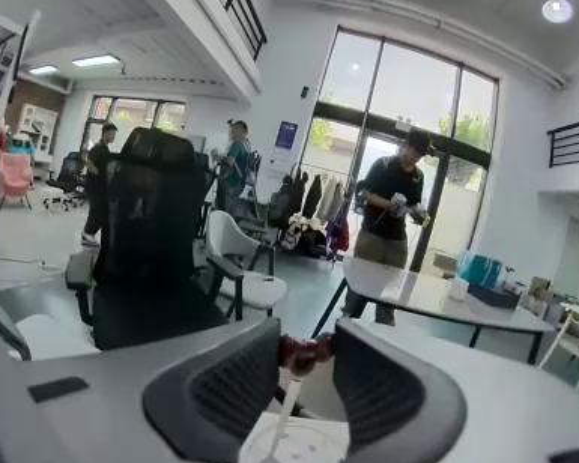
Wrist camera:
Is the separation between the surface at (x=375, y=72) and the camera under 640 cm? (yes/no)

Yes

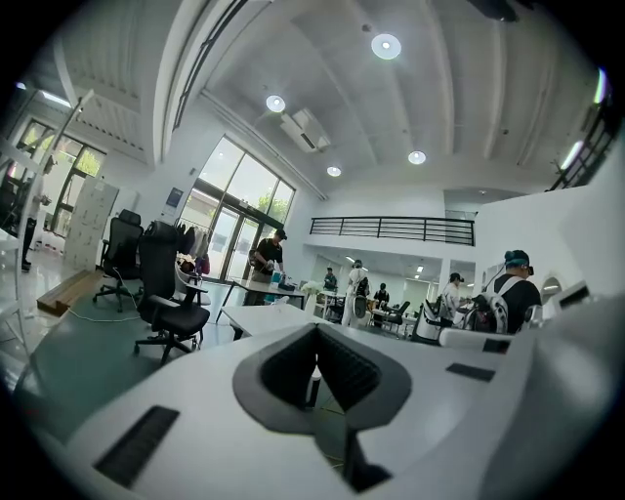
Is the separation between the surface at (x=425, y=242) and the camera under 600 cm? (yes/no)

Yes

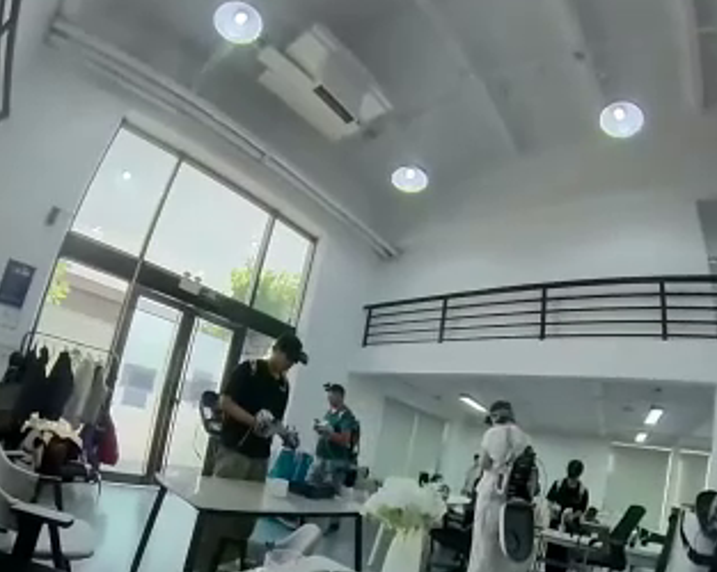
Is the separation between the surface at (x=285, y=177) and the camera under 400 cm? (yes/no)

No

